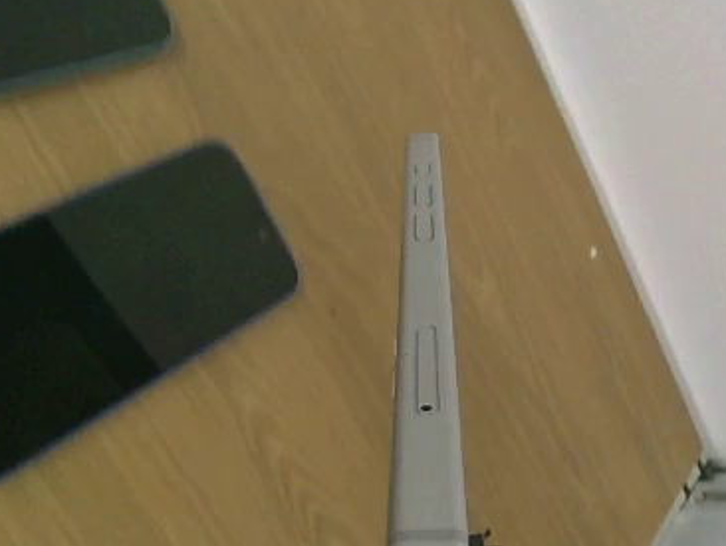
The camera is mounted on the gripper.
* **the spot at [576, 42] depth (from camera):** 502 mm.
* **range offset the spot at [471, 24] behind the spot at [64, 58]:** 168 mm.
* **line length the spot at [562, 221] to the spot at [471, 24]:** 128 mm.
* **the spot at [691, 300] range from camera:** 531 mm.
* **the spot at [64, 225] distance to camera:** 277 mm.
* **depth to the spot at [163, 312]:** 290 mm.
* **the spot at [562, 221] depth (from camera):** 477 mm.
